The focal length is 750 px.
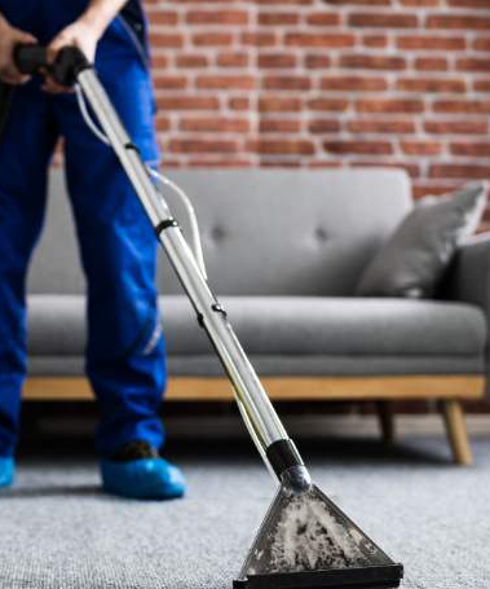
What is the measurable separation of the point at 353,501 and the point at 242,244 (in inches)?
47.9

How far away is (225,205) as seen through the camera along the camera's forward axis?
2.41 m

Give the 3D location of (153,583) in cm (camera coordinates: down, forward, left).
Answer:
(31, 79, 10)

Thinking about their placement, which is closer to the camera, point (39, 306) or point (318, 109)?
point (39, 306)

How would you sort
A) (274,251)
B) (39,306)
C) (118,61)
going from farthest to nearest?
(274,251) → (39,306) → (118,61)

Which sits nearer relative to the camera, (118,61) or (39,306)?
(118,61)

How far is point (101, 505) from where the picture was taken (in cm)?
123

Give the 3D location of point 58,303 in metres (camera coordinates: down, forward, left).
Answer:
(0.02, 1.78, 0.44)

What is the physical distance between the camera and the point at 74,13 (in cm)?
142

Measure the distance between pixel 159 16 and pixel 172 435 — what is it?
147 cm

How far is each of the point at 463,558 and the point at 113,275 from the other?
78 centimetres

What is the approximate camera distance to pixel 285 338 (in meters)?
1.76

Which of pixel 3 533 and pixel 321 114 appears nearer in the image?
pixel 3 533

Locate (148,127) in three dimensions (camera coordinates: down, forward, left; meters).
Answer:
(-0.31, 1.43, 0.18)

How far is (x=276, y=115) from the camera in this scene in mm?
2715

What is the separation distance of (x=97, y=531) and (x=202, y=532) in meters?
0.15

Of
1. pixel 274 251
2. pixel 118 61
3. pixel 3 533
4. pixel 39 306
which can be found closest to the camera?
pixel 3 533

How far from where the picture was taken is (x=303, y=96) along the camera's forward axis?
2.72 metres

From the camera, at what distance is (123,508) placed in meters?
1.21

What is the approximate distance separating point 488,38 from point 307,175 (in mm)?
921

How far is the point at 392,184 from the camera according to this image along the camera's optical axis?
96.3 inches

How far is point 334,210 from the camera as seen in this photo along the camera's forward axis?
7.88ft

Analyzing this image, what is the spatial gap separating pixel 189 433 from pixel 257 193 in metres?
0.83
